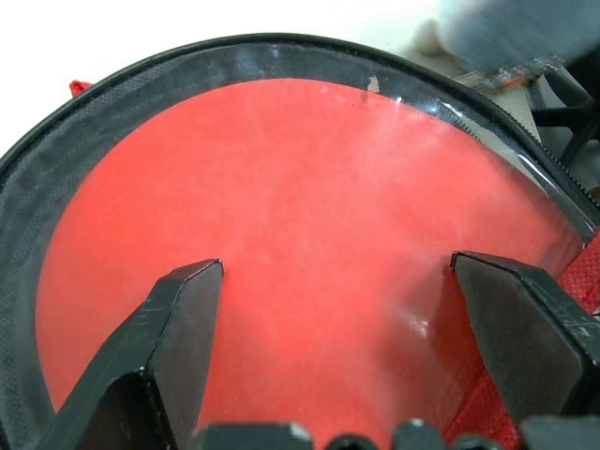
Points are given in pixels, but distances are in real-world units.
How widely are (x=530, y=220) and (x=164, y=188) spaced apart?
117 mm

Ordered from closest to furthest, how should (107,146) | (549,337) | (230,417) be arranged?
(549,337)
(230,417)
(107,146)

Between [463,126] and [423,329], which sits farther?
[463,126]

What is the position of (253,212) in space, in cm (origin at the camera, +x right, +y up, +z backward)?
(-1.5, 0.5, -11.8)

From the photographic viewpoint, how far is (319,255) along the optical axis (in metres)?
0.113

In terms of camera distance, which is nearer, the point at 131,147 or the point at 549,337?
the point at 549,337

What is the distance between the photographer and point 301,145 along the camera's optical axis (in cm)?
13.0

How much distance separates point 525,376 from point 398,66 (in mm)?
115

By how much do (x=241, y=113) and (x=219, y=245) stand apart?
0.052 meters

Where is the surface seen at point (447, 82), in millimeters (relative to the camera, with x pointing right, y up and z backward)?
(54, 54, -136)

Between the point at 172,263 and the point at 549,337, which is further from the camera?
the point at 172,263

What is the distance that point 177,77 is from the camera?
13.6cm

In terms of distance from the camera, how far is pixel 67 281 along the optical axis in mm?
105

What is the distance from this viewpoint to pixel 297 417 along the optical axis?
3.71 inches

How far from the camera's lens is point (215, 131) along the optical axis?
0.429 feet

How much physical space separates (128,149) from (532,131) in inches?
6.16

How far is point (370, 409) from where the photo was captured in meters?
0.095

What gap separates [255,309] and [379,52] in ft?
0.351

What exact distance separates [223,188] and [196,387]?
0.063 m

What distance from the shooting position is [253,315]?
0.103m

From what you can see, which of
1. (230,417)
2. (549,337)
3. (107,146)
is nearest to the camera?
(549,337)

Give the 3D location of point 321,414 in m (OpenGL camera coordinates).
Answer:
(0.005, -0.048, -0.095)

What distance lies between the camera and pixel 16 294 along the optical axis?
3.95 inches
